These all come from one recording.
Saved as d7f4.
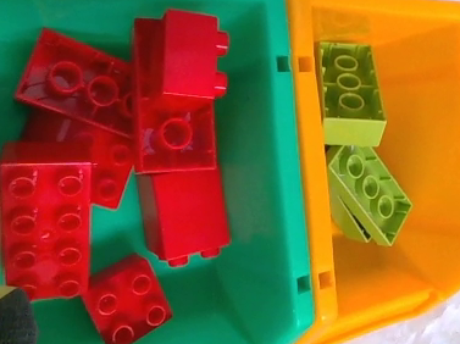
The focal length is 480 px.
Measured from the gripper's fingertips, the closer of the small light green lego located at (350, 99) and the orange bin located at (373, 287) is the small light green lego.
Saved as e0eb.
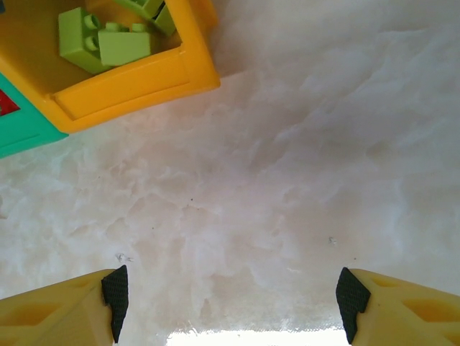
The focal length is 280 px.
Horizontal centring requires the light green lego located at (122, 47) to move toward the right.
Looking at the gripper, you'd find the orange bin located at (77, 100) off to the left in this shot.
